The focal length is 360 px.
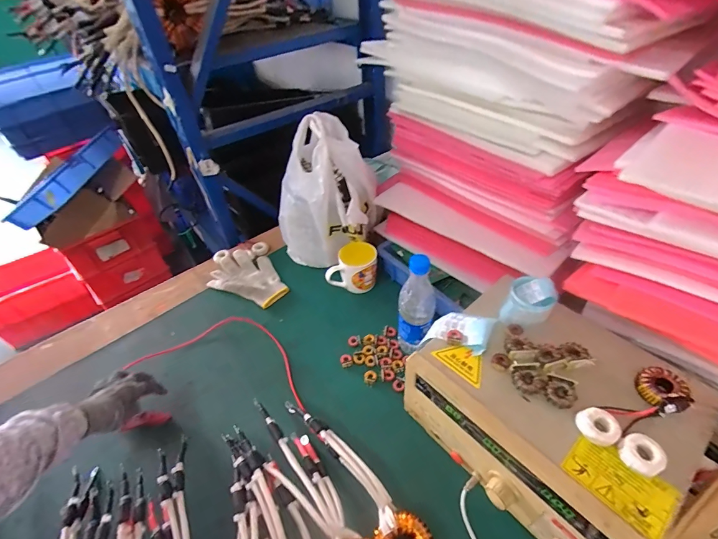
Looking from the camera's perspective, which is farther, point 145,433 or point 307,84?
point 307,84

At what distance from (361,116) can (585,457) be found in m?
1.142

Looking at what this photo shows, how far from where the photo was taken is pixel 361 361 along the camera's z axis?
27.86 inches

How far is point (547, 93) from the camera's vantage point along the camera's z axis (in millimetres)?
546

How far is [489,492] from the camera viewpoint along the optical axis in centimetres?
47.7

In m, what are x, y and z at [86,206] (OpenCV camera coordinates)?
(-1.014, -0.235, 1.339)

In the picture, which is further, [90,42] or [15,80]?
[15,80]

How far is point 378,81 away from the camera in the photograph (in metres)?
1.071

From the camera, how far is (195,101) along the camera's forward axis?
2.949ft

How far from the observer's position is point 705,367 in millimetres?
495

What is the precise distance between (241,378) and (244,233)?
0.698 meters

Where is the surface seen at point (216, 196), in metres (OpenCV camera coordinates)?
(-0.427, -0.217, 1.076)

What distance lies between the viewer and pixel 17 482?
0.384 metres

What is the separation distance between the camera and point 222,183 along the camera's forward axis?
40.58 inches

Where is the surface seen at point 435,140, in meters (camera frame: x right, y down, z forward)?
(0.158, -0.266, 0.744)

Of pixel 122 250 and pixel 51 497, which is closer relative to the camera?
pixel 51 497

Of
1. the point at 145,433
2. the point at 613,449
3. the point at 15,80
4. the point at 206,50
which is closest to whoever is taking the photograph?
the point at 613,449

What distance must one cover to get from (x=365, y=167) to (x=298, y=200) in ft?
0.525

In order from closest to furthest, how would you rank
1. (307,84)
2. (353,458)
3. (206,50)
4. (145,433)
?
(353,458) < (145,433) < (206,50) < (307,84)

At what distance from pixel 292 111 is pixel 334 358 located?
2.268 ft

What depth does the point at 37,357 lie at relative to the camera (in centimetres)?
76.8

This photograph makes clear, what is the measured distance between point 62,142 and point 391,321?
1551 millimetres

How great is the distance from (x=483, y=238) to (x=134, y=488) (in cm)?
73.9
